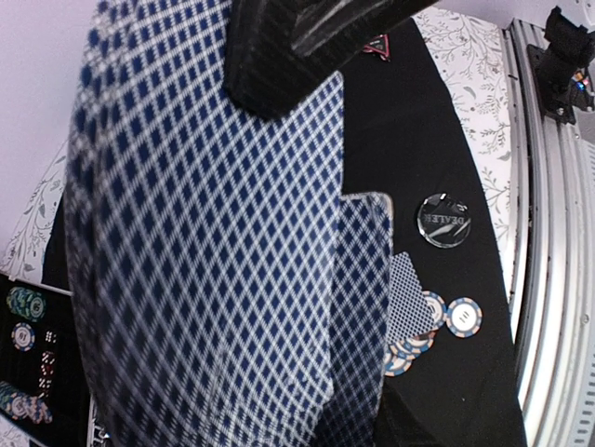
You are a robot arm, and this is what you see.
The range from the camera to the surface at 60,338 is 30 cm.
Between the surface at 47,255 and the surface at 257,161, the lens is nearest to the surface at 257,161.
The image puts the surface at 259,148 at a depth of 6 cm.
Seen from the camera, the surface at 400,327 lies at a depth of 27 cm.
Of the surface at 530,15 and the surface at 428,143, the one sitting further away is the surface at 530,15.
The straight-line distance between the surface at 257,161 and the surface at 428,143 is 36 cm.
